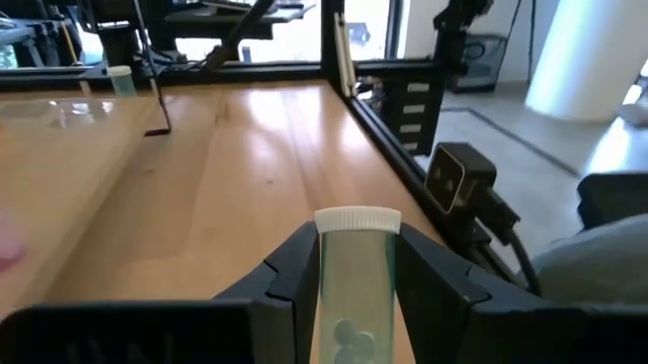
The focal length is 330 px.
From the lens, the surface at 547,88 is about 3.010 metres away.
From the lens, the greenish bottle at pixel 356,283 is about 0.090 metres away.
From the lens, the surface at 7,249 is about 0.164 metres away.
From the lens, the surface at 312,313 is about 0.084 metres away.
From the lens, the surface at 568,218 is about 1.611 metres away.
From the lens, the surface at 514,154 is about 2.243 metres away.
